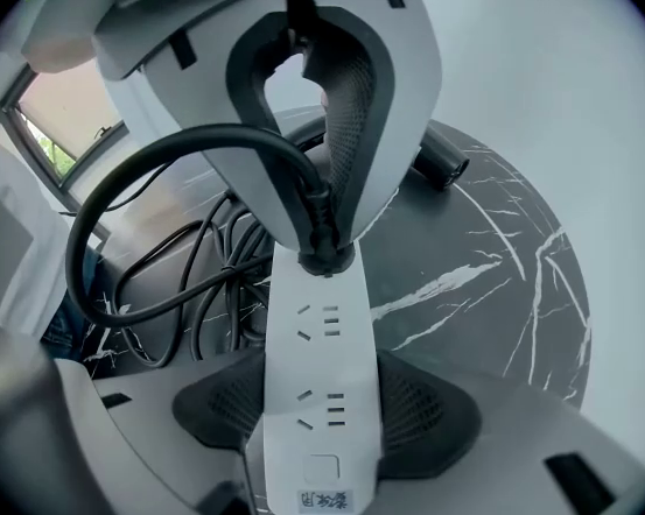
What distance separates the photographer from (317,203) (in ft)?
0.221

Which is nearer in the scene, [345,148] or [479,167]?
[345,148]

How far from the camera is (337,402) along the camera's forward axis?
0.068 m

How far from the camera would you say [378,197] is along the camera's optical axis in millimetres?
68

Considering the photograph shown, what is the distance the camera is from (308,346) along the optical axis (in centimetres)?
8.4

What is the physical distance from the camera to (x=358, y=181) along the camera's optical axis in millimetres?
62

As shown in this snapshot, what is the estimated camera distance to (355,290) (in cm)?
9.7

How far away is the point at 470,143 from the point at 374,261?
36.1 centimetres

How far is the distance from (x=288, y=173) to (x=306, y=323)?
0.241ft

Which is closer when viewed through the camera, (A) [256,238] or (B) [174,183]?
(A) [256,238]

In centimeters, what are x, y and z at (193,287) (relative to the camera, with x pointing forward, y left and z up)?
(9.2, 7.8, -1.8)

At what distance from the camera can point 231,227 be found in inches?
5.86

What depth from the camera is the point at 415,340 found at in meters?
0.099

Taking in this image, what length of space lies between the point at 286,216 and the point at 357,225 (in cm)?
3.1

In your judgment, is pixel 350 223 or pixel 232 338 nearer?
pixel 350 223

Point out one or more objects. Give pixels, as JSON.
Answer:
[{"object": "white power strip", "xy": [317, 427]}]

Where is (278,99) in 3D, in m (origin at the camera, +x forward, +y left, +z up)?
(0.433, 0.140, 0.491)

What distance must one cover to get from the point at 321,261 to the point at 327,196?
44 millimetres
